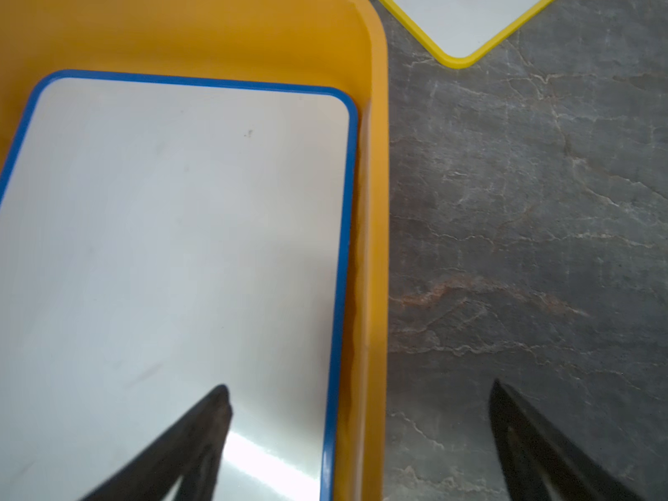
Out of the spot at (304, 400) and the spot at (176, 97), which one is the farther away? the spot at (176, 97)
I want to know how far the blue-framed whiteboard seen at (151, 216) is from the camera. approximately 7.3 inches
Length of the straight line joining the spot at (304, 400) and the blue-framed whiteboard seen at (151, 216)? approximately 5.6 inches
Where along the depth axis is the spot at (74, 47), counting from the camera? approximately 7.5 inches
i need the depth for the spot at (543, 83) approximately 8.1 inches
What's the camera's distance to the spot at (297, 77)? approximately 7.6 inches
